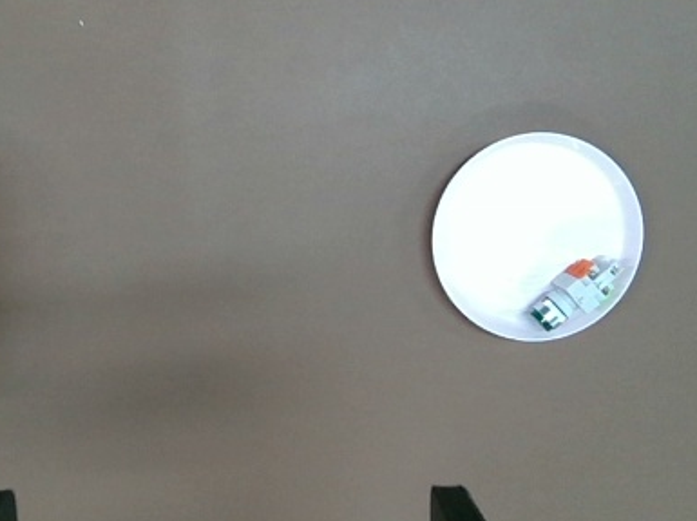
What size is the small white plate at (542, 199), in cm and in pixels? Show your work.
Actual span ≈ 18.5 cm
Edges: (538, 132), (538, 341)
Span in the image = 341 − 132 = 209 px
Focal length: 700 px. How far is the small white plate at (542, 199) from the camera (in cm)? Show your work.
Depth = focal length × actual span ÷ span in the image = 700 × 18.5 ÷ 209 = 62.0 cm
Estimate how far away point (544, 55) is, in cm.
61.0
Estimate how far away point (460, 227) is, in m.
0.63
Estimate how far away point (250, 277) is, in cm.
64.4
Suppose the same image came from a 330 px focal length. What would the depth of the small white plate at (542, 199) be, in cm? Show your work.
Depth = focal length × actual span ÷ span in the image = 330 × 18.5 ÷ 209 = 29.2 cm
